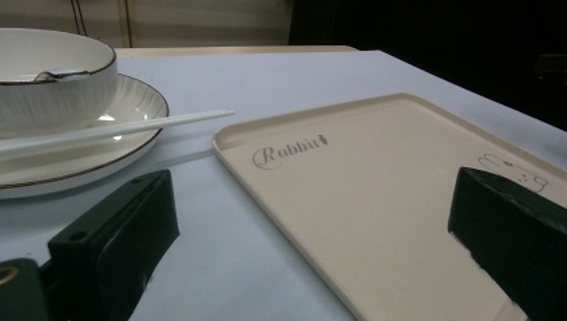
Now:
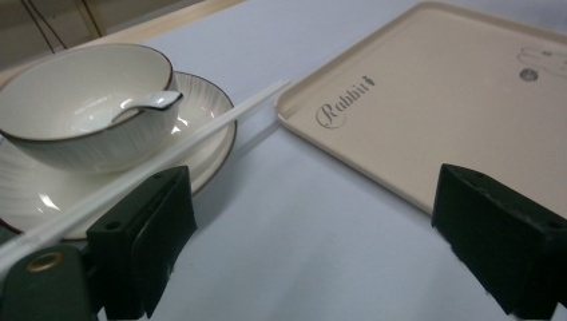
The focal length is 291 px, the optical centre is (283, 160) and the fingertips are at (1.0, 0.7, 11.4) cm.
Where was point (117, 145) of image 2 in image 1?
[9, 106]
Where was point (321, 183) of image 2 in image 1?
[222, 215]
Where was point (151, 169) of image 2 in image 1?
[46, 144]
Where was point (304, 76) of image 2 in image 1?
[259, 118]
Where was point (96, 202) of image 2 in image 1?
out of view
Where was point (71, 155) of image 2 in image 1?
out of view
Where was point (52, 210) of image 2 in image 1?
out of view
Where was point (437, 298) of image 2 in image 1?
out of view
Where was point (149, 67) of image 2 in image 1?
[88, 55]
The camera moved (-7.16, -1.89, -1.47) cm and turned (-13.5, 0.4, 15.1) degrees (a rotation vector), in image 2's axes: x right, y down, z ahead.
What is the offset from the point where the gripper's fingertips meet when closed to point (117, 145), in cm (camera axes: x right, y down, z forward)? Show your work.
In image 1: (9, 106)
Lens distortion: small
Without the rotation = (9, 106) rotated by (13.5, -0.4, -15.1) degrees = (-21, 111)
Disparity in x = -21 − 117 = -138 px
Pixels from centre = -21 − 283 = -304 px
Depth = (focal length × move right − pixels from centre × move ahead) ÷ disparity = (291 × (-7.16) − (-304) × (-1.47)) ÷ (-138) = (-2083.56 − 446.88) ÷ (-138) = -2530.44 ÷ (-138) = 18.3 cm
Right of the camera ≈ -10.6 cm
Down from the camera ≈ -1.0 cm
From the fingertips = (right, down, depth) − fingertips = (-10.6, -1.0, 18.3) − (1.0, 0.7, 11.4) = (-11.6, -1.7, 6.9) cm
Is that point where the fingertips would close? no
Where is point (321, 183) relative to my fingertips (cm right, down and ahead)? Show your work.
In image 1: (222, 215)
Lens distortion: small
Without the rotation = (222, 215) rotated by (13.5, -0.4, -15.1) degrees = (228, 161)
Disparity in x = 228 − 321 = -93 px
Pixels from centre = 228 − 283 = -55 px
Depth = (focal length × move right − pixels from centre × move ahead) ÷ disparity = (291 × (-7.16) − (-55) × (-1.47)) ÷ (-93) = (-2083.56 − 80.85) ÷ (-93) = -2164.41 ÷ (-93) = 23.3 cm
Right of the camera = (x − centre x) × depth ÷ focal length = (321 − 283) × 23.3 ÷ 291 = 3.0 cm
Down from the camera = (y − centre y) × depth ÷ focal length = (183 − 160) × 23.3 ÷ 291 = 1.8 cm
From the fingertips = (right, down, depth) − fingertips = (3.0, 1.8, 23.3) − (1.0, 0.7, 11.4) = (2.0, 1.1, 11.9) cm
Is that point where the fingertips would close? no
